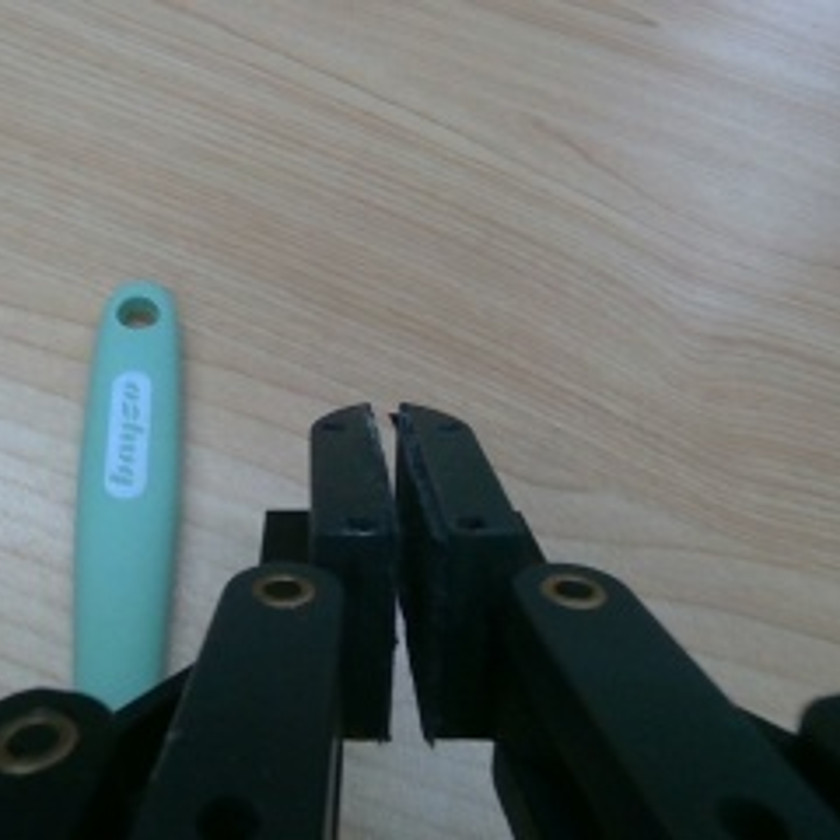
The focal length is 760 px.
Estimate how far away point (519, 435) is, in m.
0.153
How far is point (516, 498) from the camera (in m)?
0.147
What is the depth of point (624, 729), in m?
0.053
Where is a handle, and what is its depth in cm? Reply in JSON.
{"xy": [131, 456], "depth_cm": 13.3}
